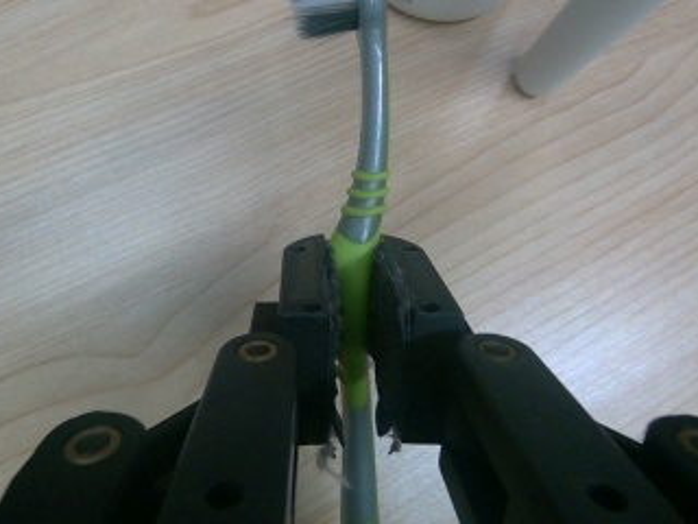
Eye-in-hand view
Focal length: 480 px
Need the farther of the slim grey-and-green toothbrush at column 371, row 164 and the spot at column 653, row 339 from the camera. spot at column 653, row 339
